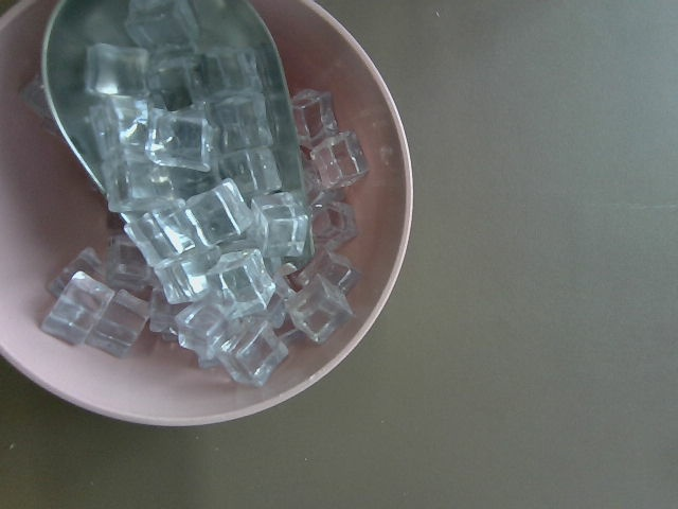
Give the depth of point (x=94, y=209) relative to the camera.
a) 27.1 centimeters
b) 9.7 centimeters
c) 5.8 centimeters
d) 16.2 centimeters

a) 27.1 centimeters

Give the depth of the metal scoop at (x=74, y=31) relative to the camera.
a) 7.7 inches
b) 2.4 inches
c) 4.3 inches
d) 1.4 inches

a) 7.7 inches

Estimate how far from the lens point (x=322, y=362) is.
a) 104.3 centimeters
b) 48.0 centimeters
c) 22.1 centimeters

c) 22.1 centimeters

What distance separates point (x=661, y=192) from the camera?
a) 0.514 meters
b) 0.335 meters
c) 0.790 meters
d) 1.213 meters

b) 0.335 meters

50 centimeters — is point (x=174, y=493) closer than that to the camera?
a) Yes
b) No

a) Yes

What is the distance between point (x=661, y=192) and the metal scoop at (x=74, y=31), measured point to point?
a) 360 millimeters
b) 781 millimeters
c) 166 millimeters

a) 360 millimeters

